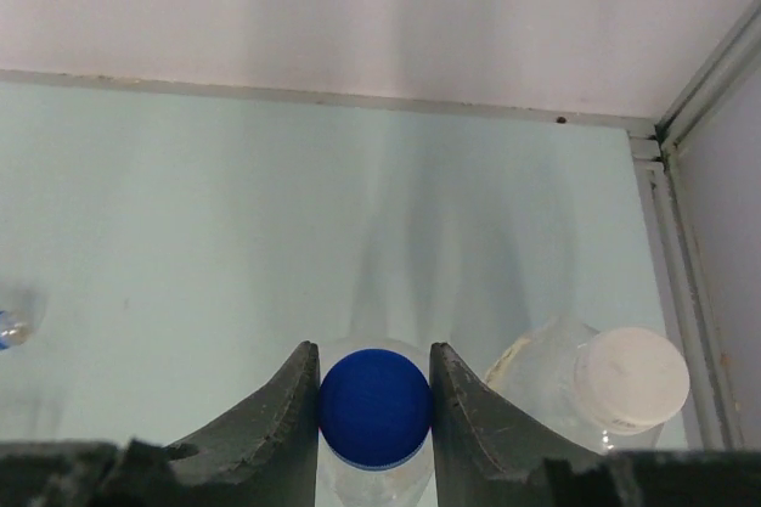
Quick one: tapping the white cap seen at (630, 388) to move it nearer the blue cap seen at (376, 394). right or left side, as seen in the image? Answer: right
Which direction, right or left, would the blue cap seen at (376, 394) need to go to end up on the other side of the white cap seen at (630, 388) as seen by the camera? Answer: right
